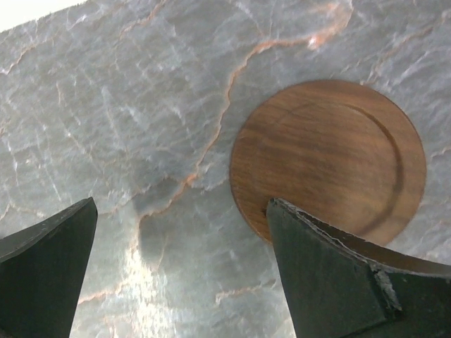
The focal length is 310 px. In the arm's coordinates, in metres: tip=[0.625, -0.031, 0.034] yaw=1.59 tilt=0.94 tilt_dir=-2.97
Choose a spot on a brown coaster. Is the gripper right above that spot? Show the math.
Brown coaster: at (326, 158)
Going straight down, the gripper lands at: (188, 201)
Gap right in the picture ≈ 0.070 m
Gap up in the picture ≈ 0.022 m
Picture right, in the arm's axes = (cos(yaw), sin(yaw)) = (cos(1.59), sin(1.59)) = (-0.019, 1.000)
Picture up, in the arm's axes = (-sin(yaw), cos(yaw)) = (-1.000, -0.019)
Move = gap right × picture right + gap up × picture up = 0.070 × (-0.019, 1.000) + 0.022 × (-1.000, -0.019) = (-0.023, 0.070) m
Target = tip + move = (0.625, -0.031) + (-0.023, 0.070) = (0.602, 0.039) m
Distance to move = √((-0.023)² + 0.070²) = 0.074 m
Lined up (within 0.02 m)? 0.074 ≥ 0.02, so no
